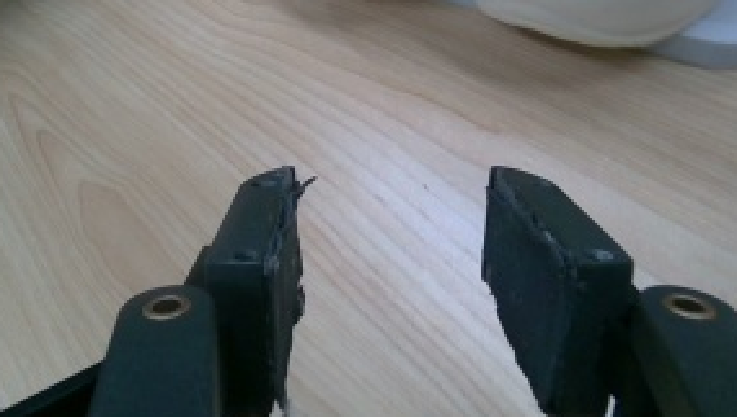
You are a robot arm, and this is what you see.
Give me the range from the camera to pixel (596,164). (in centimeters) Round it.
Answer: ~19 centimeters
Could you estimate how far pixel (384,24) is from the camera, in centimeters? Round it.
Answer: ~26 centimeters
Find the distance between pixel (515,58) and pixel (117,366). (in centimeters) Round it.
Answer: ~20 centimeters
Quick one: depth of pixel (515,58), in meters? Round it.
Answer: ~0.23 meters
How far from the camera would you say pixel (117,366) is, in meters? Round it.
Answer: ~0.06 meters
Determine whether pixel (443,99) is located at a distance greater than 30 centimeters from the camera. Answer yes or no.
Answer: No
